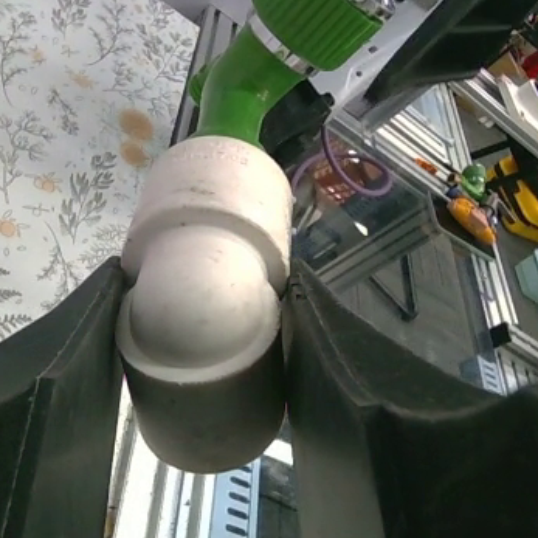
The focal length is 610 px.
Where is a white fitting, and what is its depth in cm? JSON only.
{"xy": [205, 259], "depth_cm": 11.3}
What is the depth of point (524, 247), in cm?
330.6
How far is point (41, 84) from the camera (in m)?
0.55
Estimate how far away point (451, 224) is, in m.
0.90
